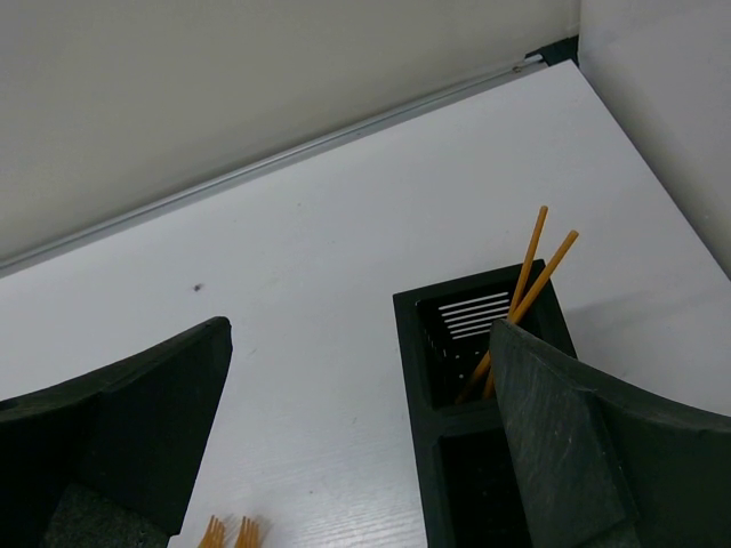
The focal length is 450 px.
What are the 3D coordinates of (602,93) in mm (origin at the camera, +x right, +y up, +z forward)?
(274, 215, 536)

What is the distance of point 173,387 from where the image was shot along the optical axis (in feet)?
0.35

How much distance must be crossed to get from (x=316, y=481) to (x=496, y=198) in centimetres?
33.7

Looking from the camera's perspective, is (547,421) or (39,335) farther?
(39,335)

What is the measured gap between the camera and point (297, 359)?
0.47 m

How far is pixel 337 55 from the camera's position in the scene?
1.785 ft

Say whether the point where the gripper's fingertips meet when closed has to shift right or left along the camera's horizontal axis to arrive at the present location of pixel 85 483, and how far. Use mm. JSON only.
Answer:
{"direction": "left", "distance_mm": 44}

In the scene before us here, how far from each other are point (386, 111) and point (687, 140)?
359 millimetres

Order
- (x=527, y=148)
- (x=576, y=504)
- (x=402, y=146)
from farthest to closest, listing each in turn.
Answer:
(x=402, y=146), (x=527, y=148), (x=576, y=504)

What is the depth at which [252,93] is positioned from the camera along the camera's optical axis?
0.57 meters

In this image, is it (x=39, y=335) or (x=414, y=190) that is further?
(x=39, y=335)

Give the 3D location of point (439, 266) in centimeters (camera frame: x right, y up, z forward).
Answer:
(6.6, 0.4, 47.0)

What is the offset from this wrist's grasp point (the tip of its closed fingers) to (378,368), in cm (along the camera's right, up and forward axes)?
(0.9, -7.6, 28.7)

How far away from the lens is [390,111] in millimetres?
612

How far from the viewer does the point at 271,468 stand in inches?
16.57

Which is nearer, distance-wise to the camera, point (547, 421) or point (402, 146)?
point (547, 421)

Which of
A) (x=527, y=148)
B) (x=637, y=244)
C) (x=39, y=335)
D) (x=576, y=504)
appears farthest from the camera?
(x=39, y=335)

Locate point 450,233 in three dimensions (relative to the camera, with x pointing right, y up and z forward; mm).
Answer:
(81, 40, 484)

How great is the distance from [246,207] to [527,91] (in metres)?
0.39

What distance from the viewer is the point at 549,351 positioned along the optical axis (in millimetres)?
111

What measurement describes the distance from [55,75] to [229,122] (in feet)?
0.63

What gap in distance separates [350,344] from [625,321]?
0.837 feet

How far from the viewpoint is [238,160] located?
0.66m

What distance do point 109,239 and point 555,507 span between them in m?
0.71

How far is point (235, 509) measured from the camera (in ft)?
1.35

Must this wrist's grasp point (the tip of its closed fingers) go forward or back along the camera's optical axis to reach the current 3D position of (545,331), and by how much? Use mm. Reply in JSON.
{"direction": "forward", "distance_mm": 130}

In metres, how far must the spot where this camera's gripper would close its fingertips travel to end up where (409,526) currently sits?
0.29
